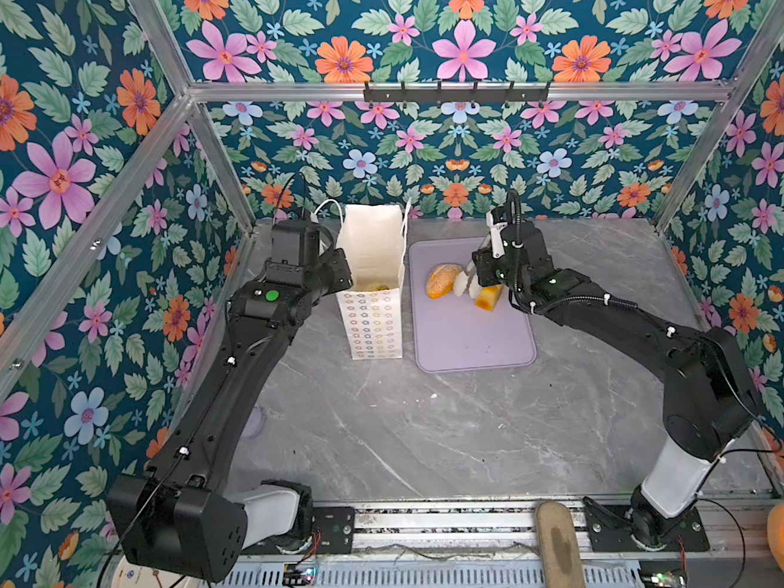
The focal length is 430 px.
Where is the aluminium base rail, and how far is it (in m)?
(447, 548), 0.746 m
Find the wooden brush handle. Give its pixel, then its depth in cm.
(562, 566), 69.1 cm
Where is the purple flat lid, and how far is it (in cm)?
(256, 422), 86.2 cm
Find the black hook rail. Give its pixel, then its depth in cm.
(403, 94), 93.1 cm
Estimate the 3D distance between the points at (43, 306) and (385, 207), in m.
0.551
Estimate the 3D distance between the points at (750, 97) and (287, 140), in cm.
104.7
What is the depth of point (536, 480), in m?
0.816
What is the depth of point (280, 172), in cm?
114.5
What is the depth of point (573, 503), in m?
0.789
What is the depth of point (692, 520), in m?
0.758
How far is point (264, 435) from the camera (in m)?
0.868
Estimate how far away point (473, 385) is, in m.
0.929
